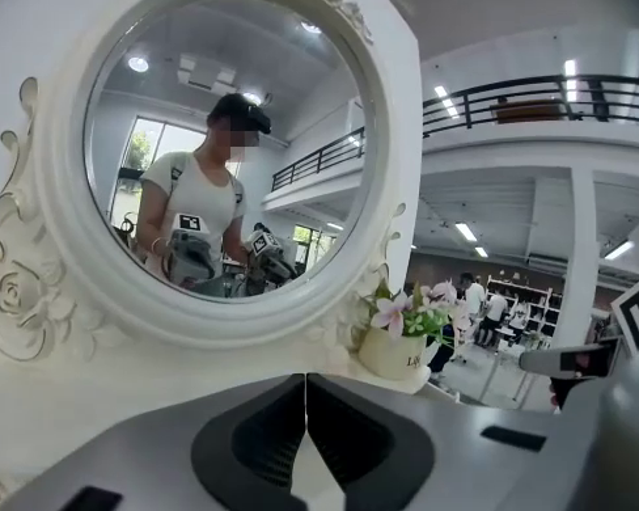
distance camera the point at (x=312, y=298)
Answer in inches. 10.8
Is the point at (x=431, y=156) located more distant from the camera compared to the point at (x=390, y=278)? yes
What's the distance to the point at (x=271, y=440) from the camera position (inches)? 2.4
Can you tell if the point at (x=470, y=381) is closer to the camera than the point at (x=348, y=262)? no
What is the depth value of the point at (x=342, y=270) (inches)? 12.2
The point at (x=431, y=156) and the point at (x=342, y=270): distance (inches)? 108.1
